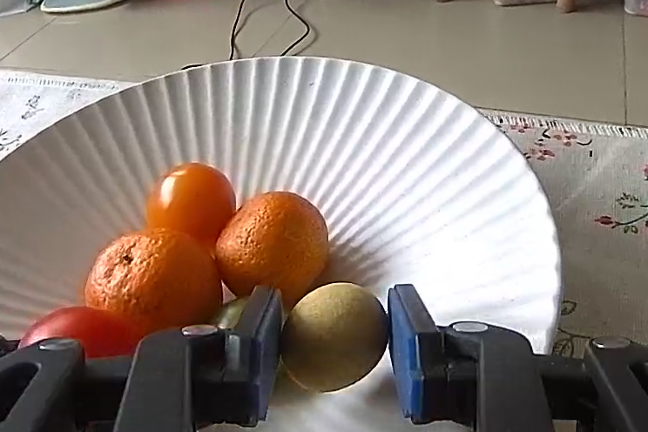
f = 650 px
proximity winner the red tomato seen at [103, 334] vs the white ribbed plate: The red tomato.
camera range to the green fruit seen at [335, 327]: 13 cm.
